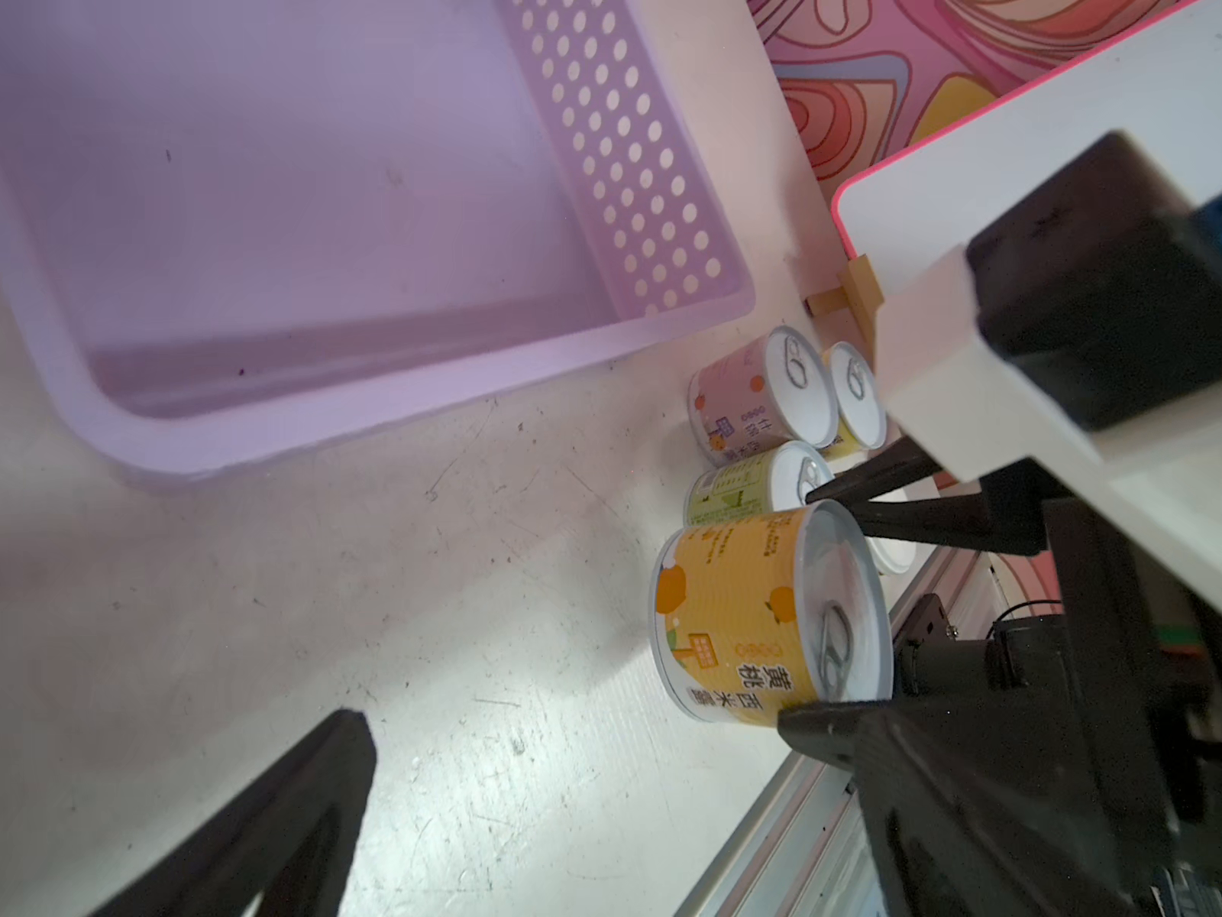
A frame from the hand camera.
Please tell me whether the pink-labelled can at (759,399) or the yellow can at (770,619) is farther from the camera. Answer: The pink-labelled can.
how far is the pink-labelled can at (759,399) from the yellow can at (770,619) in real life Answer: 14.4 cm.
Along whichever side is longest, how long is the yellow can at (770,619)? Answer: 9.6 cm.
